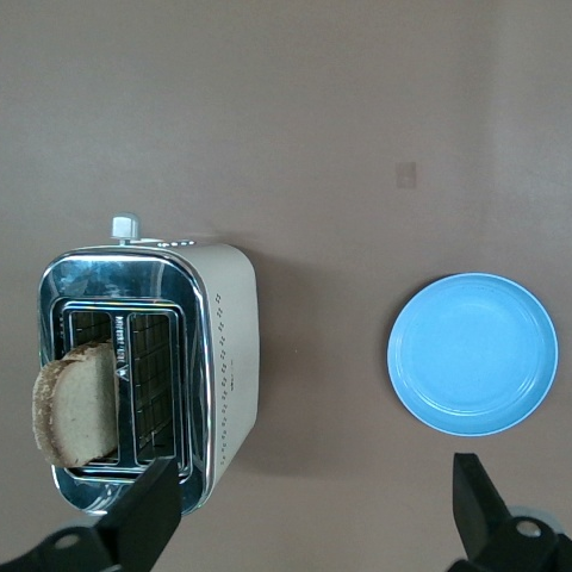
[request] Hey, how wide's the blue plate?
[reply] Best guess: 19.7 centimetres.
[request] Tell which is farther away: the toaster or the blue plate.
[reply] The blue plate lies farther out.
